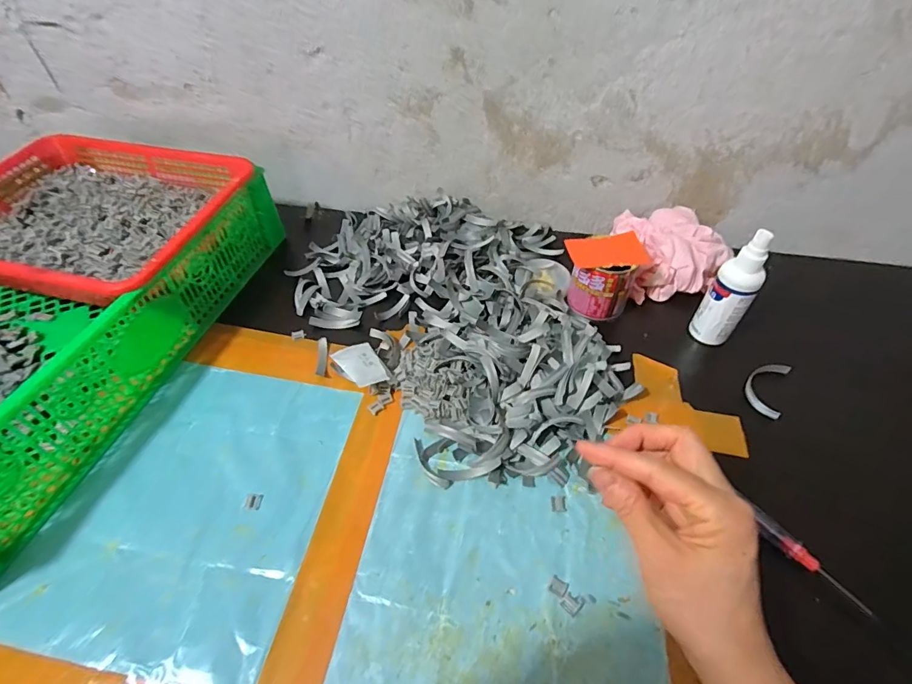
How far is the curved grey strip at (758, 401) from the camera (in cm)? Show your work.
Opposite edges: (780, 364), (767, 418)
True size: about 5.6 cm
Apparent size = sqrt((780 - 767)^2 + (418 - 364)^2) = 56 px
Focal length: about 460 px
Depth = focal length * true size / apparent size = 460 * 5.6 / 56 = 46.0 cm
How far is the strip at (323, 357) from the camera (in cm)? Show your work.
Opposite edges: (323, 337), (321, 376)
True size: about 4.1 cm
Apparent size = sqrt((323 - 321)^2 + (376 - 337)^2) = 39 px
Depth = focal length * true size / apparent size = 460 * 4.1 / 39 = 48.4 cm
